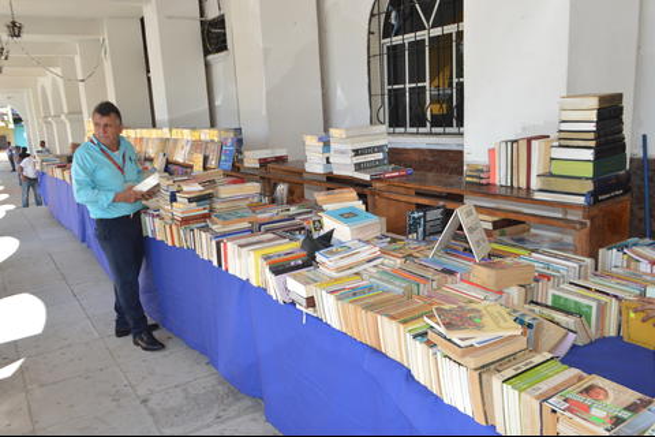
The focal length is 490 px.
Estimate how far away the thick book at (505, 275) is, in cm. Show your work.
Edge pixels: (468, 275), (534, 275)
True span ≈ 24.3 cm
Span in the image = 534 − 468 = 66 px
Depth = focal length × true span / span in the image = 490 × 24.3 / 66 = 180.4 cm
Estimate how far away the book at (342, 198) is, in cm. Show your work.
Edge pixels: (315, 201), (361, 200)
True span ≈ 26.5 cm
Span in the image = √((361 − 315)² + (201 − 200)²) = 46 px
Depth = focal length × true span / span in the image = 490 × 26.5 / 46 = 282.3 cm
